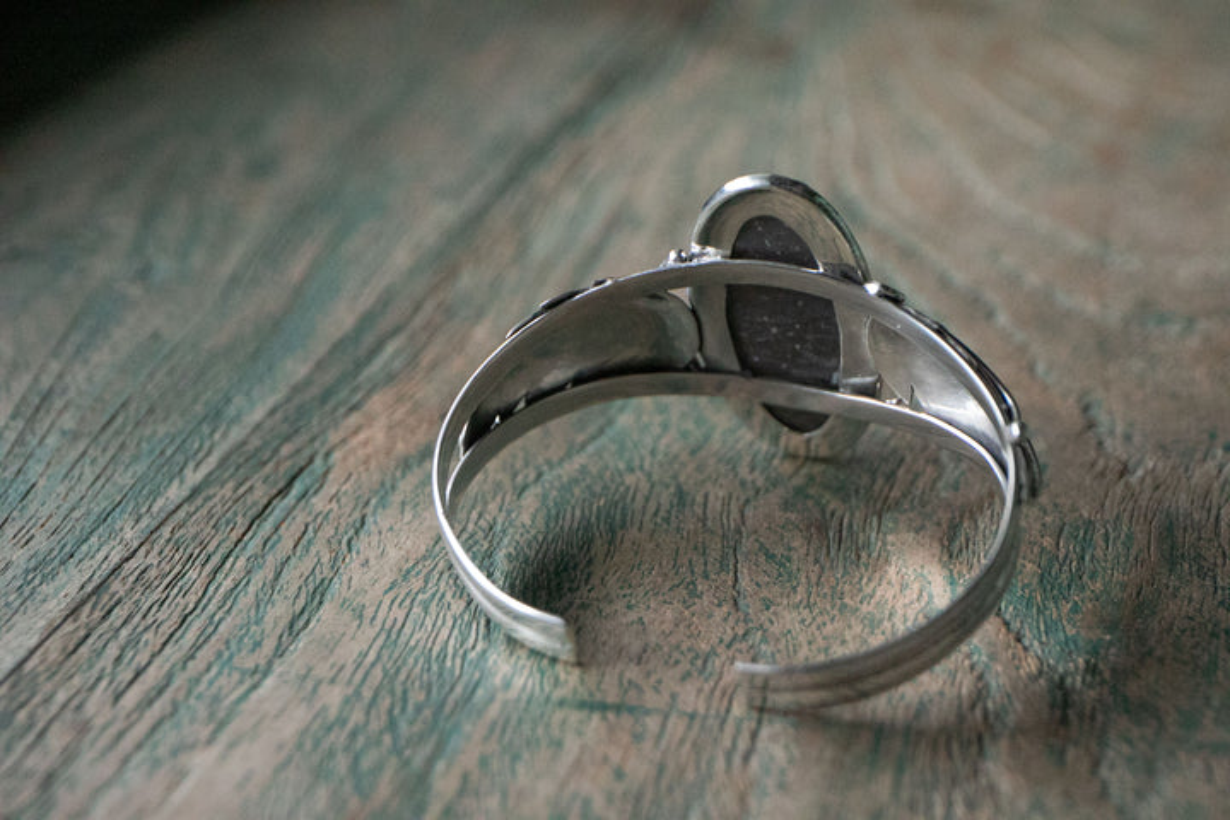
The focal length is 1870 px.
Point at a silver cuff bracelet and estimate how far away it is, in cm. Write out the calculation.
Location: (771, 354)
Edge pixels: (499, 349), (1032, 451)
Apparent size = sqrt((1032 - 499)^2 + (451 - 349)^2) = 543 px
Actual size: about 5.9 cm
Depth = focal length * actual size / apparent size = 1870 * 5.9 / 543 = 20.3 cm
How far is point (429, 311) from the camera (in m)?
0.237
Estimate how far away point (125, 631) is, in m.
0.187
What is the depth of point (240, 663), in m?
0.184
